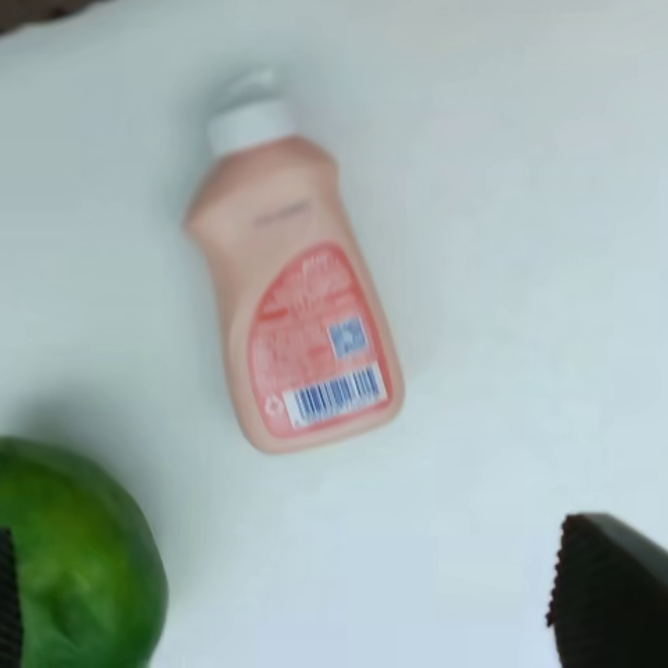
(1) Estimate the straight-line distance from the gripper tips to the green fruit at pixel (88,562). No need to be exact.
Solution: 12 cm
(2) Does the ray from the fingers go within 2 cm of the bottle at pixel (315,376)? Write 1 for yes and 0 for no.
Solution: 0
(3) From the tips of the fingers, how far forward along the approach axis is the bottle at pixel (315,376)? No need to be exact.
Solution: 12 cm
